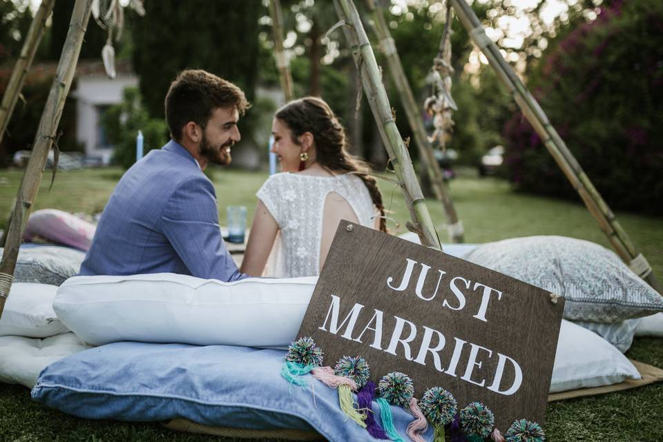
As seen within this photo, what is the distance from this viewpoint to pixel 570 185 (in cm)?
1207

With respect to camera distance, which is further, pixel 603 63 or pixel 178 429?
pixel 603 63

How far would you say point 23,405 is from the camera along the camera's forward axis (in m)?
1.91

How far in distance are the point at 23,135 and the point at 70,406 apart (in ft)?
52.2

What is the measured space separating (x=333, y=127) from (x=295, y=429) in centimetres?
155

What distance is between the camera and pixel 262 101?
20.2m

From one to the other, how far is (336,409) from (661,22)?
9390 millimetres

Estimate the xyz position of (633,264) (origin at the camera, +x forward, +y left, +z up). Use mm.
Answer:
(3074, -1771, -257)

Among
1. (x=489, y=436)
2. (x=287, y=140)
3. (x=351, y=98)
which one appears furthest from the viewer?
(x=351, y=98)

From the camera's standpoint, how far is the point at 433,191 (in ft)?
39.4

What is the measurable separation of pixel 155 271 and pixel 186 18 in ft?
48.2

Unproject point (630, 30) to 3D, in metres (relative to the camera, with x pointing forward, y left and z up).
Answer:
(8.88, -5.07, 3.23)

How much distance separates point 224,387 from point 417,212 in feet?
3.15

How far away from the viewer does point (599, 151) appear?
10.3 m

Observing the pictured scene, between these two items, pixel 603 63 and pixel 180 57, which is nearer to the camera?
pixel 603 63

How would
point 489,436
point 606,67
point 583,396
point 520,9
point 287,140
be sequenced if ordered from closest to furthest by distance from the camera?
point 489,436 → point 583,396 → point 287,140 → point 606,67 → point 520,9

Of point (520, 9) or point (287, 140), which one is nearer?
point (287, 140)

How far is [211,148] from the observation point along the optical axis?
249cm

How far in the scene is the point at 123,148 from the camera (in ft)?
43.9

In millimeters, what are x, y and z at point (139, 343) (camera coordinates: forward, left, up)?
(1911, 698, -447)

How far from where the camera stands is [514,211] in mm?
9773

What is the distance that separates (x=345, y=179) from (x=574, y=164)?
1.44m

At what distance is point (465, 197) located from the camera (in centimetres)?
1273
